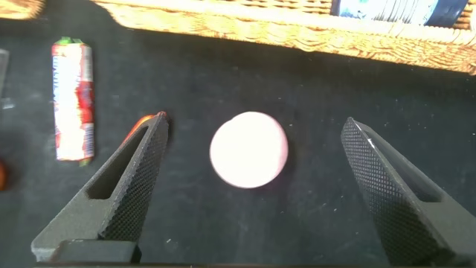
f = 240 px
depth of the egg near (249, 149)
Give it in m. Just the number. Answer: 0.214
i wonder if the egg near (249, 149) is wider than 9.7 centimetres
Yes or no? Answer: no
